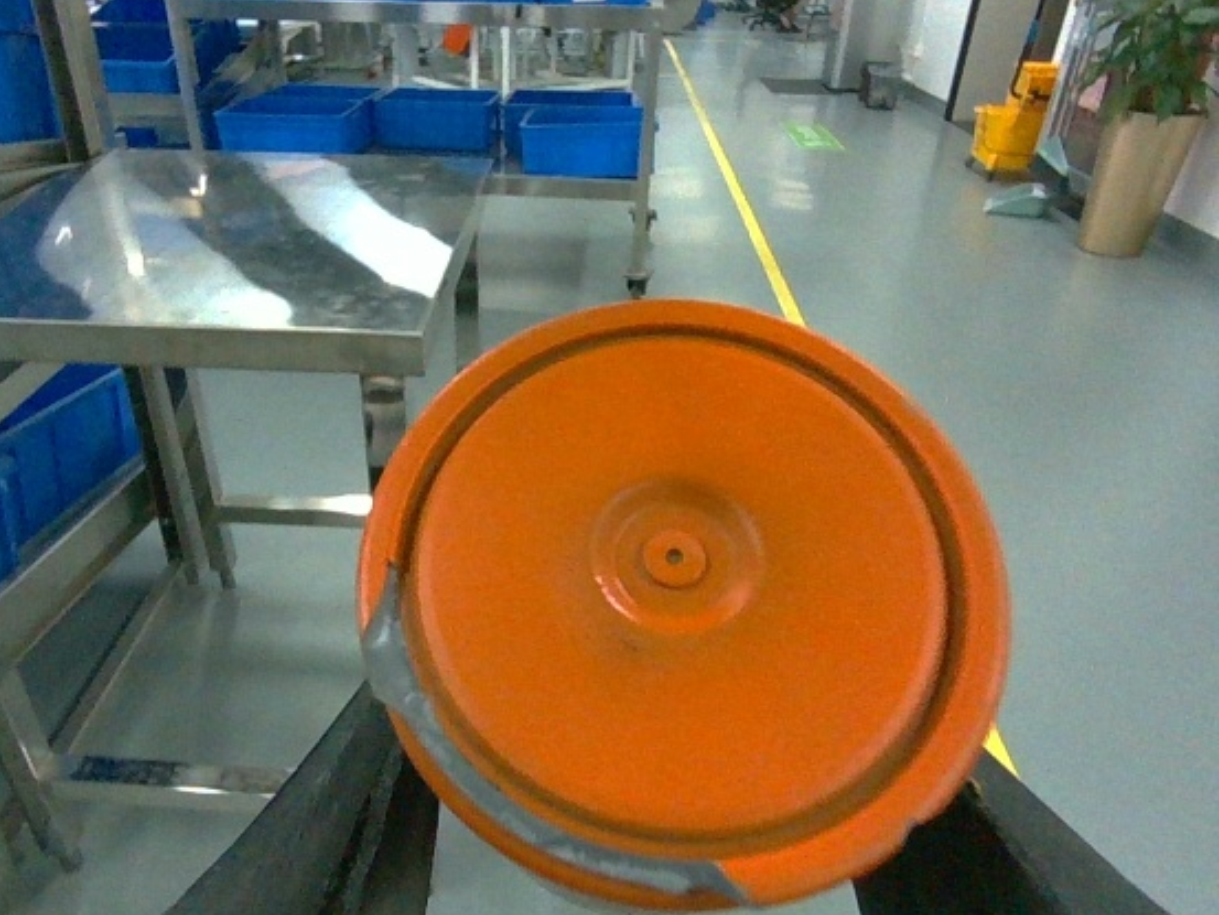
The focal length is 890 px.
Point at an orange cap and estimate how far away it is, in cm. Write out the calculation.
Location: (702, 607)
Opposite edges: (587, 312), (787, 899)
Span in the image = √((787 - 587)² + (899 - 312)²) = 620 px
True span ≈ 4.6 cm
Distance from the camera = focal length · true span / span in the image = 890 · 4.6 / 620 = 6.6 cm
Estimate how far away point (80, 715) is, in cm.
127.1
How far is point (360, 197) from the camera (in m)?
1.065
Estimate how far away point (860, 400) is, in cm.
6.9
